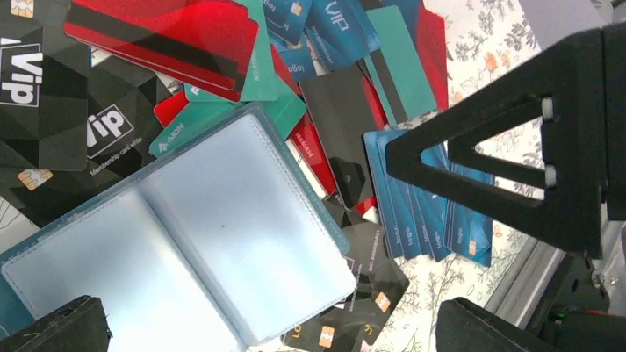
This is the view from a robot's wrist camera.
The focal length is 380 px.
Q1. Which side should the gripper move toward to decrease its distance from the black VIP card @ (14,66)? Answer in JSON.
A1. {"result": "left"}

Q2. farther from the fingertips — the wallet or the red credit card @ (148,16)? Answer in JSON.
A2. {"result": "red credit card"}

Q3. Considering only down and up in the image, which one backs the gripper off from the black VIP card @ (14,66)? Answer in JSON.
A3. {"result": "down"}

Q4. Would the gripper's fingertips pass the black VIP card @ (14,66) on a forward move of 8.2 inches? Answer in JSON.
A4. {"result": true}

